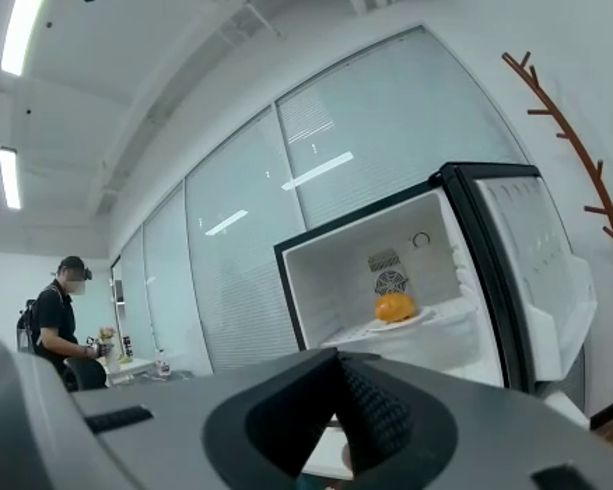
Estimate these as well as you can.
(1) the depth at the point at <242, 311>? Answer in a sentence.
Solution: Its depth is about 1.27 m.
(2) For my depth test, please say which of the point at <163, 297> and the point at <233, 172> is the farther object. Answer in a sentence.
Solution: It's the point at <163, 297>.
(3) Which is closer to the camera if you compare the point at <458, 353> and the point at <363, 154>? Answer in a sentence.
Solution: The closer one is the point at <458, 353>.
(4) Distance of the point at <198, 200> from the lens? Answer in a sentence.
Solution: Its depth is about 1.64 m.
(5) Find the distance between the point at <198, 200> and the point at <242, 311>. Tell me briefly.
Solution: 0.98 m
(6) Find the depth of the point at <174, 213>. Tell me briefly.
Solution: Close to 1.86 m.
